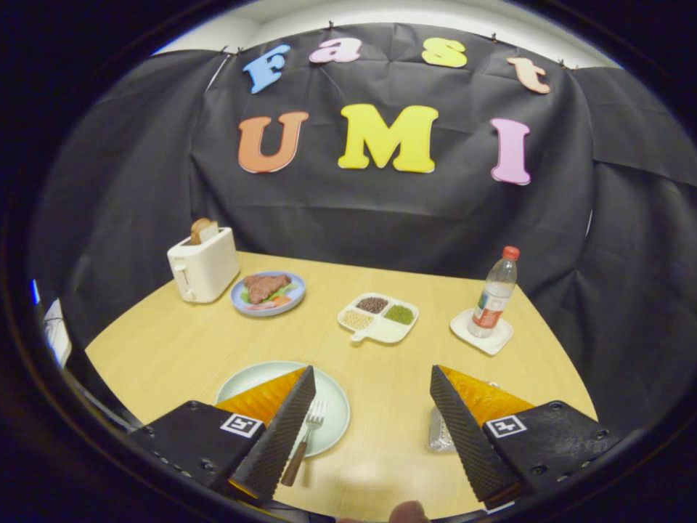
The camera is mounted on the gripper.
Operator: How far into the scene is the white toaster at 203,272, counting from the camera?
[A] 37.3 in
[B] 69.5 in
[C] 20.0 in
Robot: [C]
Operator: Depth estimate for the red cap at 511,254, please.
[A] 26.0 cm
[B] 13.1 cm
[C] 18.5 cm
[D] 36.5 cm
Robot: [D]
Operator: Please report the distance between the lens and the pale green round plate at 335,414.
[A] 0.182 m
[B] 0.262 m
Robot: [B]
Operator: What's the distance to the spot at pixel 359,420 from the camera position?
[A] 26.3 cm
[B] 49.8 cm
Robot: [A]
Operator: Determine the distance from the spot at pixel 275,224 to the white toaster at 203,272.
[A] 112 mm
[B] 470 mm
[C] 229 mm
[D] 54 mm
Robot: [B]
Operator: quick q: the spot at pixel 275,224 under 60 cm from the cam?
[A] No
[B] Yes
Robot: [A]
